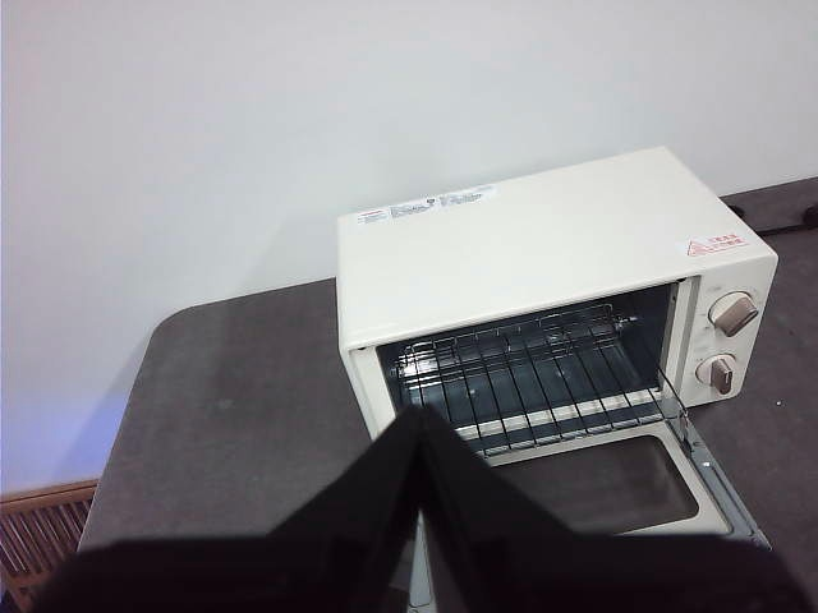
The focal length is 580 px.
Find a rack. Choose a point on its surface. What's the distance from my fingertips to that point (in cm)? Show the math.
Where the fingertips would meet: at (423, 446), depth ~ 12.3 cm
Rack: at (552, 377), depth ~ 63.1 cm
Ahead = object depth - fingertip depth = 63.1 - 12.3 = 50.8 cm
Right of the fingertips ~ 14.4 cm
Down from the fingertips ~ 4.6 cm
Straight-line distance = sqrt(ahead**2 + right**2 + down**2) = sqrt(50.8**2 + 14.4**2 + 4.6**2) = 53.0 cm
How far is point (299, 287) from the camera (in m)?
0.900
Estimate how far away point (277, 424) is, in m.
0.695
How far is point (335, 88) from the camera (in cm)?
73.6
